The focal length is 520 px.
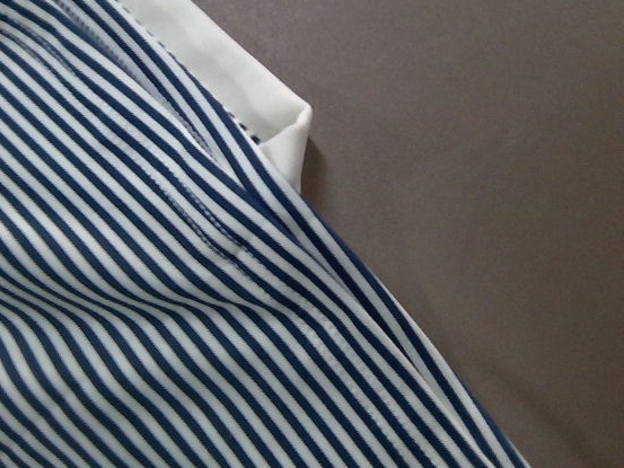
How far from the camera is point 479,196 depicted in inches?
7.21

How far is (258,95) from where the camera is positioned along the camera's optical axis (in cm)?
18.4

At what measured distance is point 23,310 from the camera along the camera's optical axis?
180 millimetres

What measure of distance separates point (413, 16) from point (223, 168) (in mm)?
93

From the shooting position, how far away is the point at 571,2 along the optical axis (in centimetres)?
19.4

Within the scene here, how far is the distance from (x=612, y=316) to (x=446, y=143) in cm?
7.9

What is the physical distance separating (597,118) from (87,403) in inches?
7.87

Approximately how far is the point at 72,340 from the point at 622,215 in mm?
192

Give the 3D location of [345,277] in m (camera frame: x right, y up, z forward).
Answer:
(0.011, -0.014, 0.172)

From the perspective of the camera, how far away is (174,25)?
0.19 meters

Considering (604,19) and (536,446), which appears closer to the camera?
(536,446)

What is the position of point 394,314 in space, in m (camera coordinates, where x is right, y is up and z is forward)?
(0.027, -0.026, 0.170)

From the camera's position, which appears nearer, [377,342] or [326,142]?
[377,342]

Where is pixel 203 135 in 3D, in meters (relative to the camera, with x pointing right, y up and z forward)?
(-0.038, 0.034, 0.180)

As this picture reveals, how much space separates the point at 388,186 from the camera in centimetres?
18.6

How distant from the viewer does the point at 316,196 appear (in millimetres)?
187

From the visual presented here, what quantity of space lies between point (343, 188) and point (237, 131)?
0.04 meters

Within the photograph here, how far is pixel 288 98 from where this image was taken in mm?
178

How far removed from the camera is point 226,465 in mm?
167

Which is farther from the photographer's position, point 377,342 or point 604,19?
point 604,19

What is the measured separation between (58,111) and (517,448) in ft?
0.64
